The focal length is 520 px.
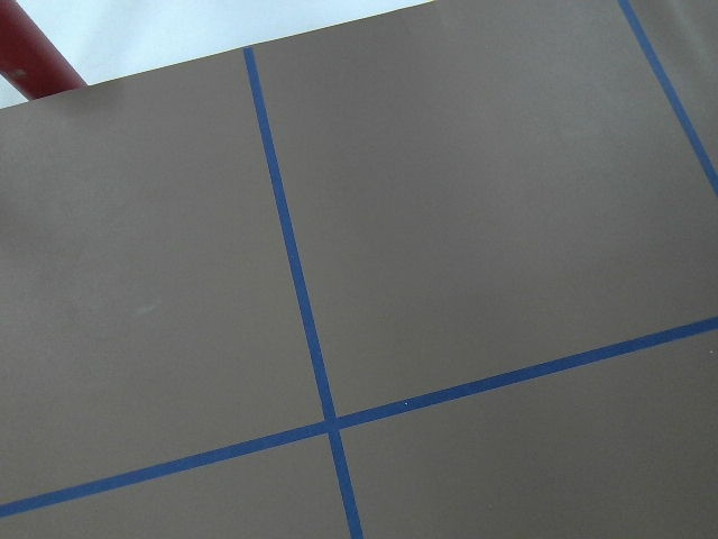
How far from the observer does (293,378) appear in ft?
1.516

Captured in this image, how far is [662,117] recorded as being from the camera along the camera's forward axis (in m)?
0.514

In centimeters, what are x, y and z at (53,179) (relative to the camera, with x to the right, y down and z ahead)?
(-31.2, -9.5, 53.0)

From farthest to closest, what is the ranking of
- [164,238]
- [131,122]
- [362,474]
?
[131,122]
[164,238]
[362,474]

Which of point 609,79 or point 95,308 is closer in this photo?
point 95,308

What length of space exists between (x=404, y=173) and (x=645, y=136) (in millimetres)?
239

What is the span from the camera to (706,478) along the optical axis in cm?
42.3

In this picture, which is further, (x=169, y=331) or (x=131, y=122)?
(x=131, y=122)

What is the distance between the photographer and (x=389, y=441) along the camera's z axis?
0.444 m

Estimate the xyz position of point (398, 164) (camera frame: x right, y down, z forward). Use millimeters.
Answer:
(39, -106, 514)

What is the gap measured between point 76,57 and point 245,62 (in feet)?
0.860

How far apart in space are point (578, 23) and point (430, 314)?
1.162 feet

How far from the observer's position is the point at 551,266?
47.8 cm

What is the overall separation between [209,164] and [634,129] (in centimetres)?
42.4

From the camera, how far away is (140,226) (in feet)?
1.675

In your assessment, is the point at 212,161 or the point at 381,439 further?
the point at 212,161

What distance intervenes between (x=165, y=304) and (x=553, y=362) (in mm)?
356

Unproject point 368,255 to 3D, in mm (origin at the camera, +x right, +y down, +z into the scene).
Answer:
(9, -15, 490)

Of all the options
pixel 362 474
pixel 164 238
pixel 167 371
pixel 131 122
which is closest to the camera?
pixel 362 474

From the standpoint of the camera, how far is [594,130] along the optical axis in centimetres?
51.3

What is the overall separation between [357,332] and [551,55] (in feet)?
1.153

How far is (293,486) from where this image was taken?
1.438 feet

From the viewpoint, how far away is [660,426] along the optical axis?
43.6cm
